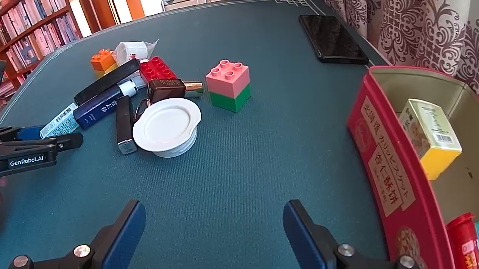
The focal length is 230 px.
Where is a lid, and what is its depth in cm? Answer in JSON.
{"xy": [168, 122], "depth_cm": 21.9}
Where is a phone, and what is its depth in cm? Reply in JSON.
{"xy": [328, 35], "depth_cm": 30.6}
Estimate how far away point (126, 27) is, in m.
0.51
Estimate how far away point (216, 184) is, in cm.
18.8
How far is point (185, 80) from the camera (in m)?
0.29
